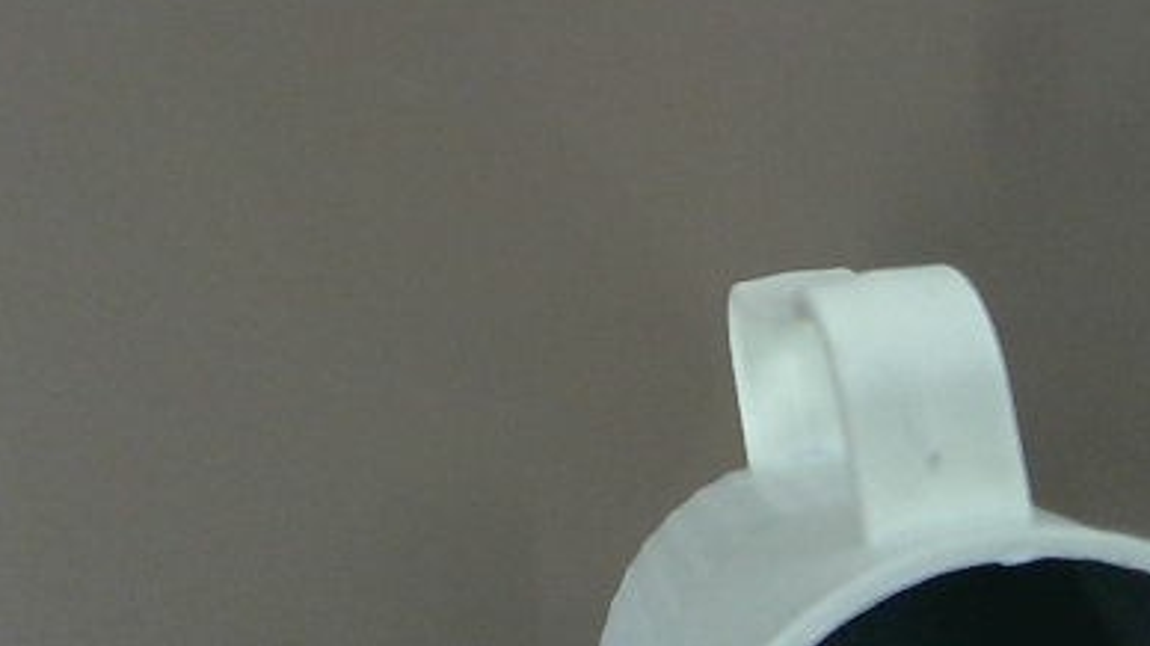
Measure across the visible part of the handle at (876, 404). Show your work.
Physical size ≈ 3.7 cm
Endpoints: (856, 274), (898, 537)
Size in the image = √((898 - 856)² + (537 - 274)²) = 266 px
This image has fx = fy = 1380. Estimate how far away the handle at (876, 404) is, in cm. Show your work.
Depth = focal length × physical size / size in the image = 1380 × 3.7 / 266 = 19.2 cm
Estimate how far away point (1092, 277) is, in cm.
29.0
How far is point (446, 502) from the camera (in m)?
0.29
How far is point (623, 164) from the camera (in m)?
0.29
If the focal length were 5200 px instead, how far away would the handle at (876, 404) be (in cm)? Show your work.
Depth = focal length × physical size / size in the image = 5200 × 3.7 / 266 = 72.3 cm
